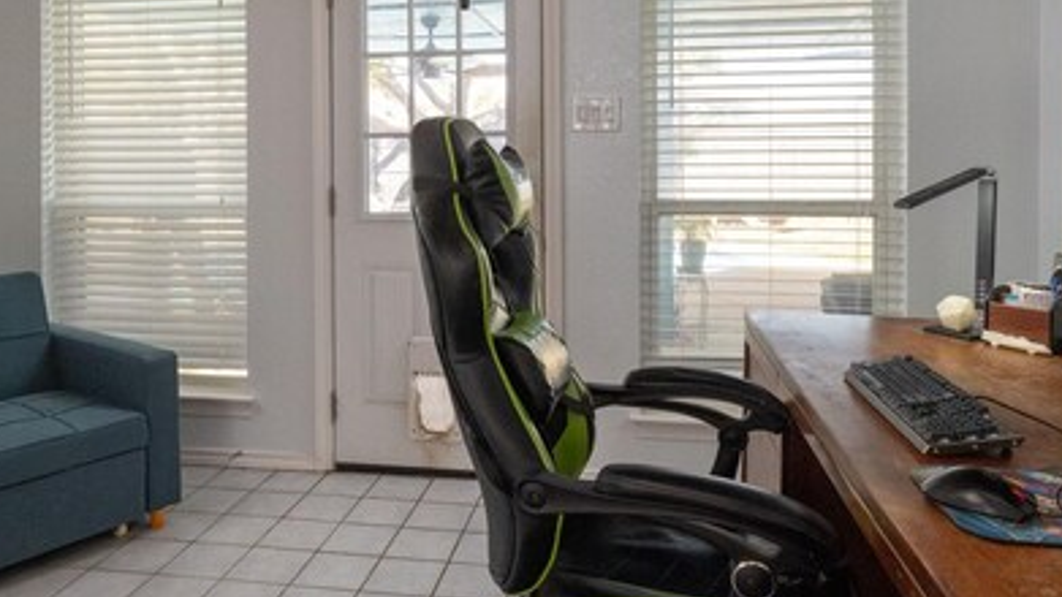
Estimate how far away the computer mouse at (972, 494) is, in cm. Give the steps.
Opposite edges: (919, 482), (1036, 505)
True size ~ 15.3 cm
Size in pixels = sqrt((1036 - 919)**2 + (505 - 482)**2) = 119 px
Focal length ~ 760 px
Depth = focal length * true size / size in pixels = 760 * 15.3 / 119 = 97.7 cm
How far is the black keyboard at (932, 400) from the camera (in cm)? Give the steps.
Opposite edges: (854, 362), (998, 458)
True size ~ 28.9 cm
Size in pixels = sqrt((998 - 854)**2 + (458 - 362)**2) = 173 px
Depth = focal length * true size / size in pixels = 760 * 28.9 / 173 = 127.0 cm
